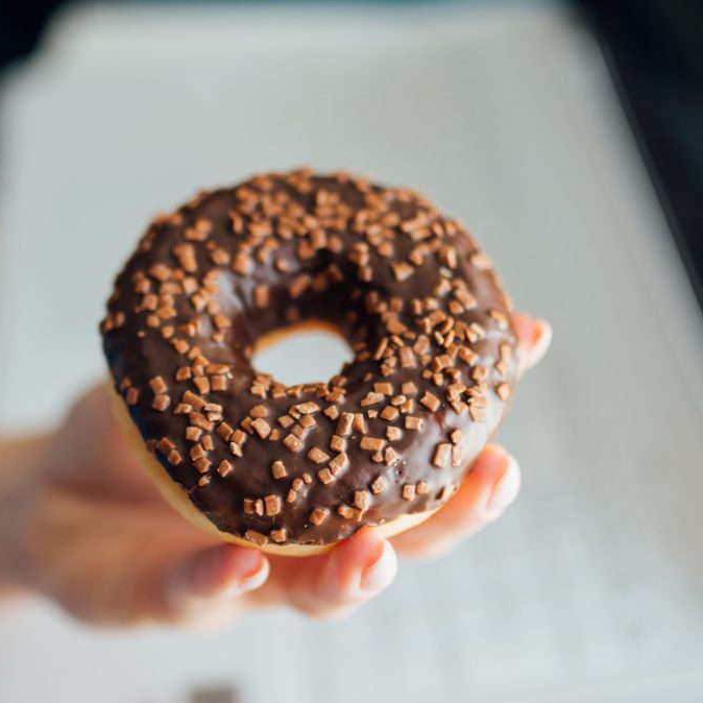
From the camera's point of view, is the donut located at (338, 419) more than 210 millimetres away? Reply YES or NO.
YES
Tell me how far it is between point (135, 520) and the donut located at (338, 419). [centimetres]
My estimate is 9.6 centimetres.
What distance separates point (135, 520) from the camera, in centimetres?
Close to 40.4 centimetres.
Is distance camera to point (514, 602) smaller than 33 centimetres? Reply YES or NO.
NO
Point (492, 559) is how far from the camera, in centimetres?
I'd say 44.0 centimetres.
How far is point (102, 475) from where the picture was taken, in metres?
It's 0.408 metres away.
